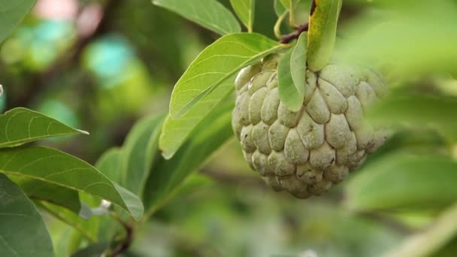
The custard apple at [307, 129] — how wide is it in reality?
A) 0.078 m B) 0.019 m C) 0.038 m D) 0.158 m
A

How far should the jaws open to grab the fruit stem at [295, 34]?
0.004 m

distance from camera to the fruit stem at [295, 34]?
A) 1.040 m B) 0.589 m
B

